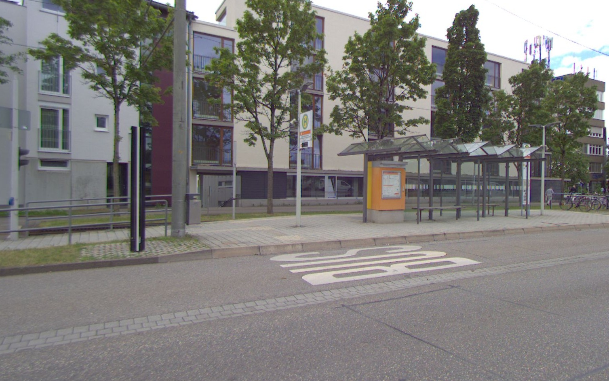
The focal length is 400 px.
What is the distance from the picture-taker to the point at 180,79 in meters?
9.63

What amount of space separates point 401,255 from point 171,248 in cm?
460

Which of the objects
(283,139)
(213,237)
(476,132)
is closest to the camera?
(213,237)

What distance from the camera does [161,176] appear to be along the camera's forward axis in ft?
77.8

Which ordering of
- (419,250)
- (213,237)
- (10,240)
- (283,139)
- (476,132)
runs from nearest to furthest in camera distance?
(419,250), (213,237), (10,240), (283,139), (476,132)

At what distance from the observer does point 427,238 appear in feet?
34.5

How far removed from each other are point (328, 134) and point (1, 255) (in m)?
23.1

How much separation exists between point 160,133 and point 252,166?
550 centimetres

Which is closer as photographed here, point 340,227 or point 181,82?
point 181,82

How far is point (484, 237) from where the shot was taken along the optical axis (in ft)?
35.5

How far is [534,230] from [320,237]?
768cm

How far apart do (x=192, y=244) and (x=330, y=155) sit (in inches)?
838

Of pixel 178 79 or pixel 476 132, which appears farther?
pixel 476 132

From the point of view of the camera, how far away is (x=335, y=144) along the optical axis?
29.0m

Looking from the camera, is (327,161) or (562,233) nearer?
(562,233)

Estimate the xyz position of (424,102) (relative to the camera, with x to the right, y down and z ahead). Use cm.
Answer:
(1016, -713, 3276)

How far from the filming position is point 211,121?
2506 centimetres

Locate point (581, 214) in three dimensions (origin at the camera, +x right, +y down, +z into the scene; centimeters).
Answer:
(1225, 101, 1664)

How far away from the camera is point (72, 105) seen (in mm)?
21112

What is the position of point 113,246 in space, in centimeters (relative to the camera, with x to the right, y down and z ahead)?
(-377, 105, 826)

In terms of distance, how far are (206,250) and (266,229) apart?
2.84 meters

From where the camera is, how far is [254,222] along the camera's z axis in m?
12.2

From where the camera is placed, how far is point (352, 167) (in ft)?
97.6
